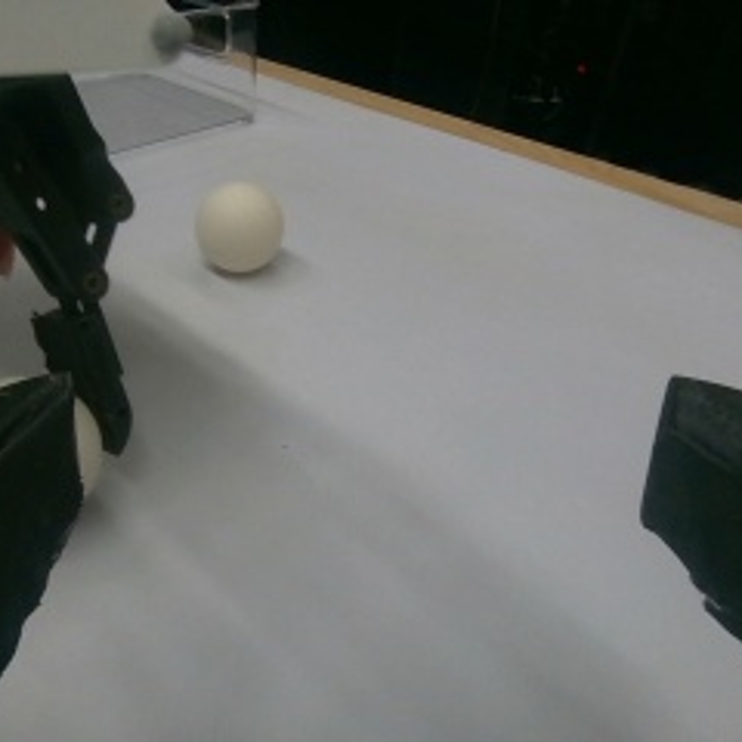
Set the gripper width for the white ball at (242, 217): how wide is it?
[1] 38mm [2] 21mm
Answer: 1
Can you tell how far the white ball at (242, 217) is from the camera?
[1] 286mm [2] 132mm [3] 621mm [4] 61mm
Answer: 1
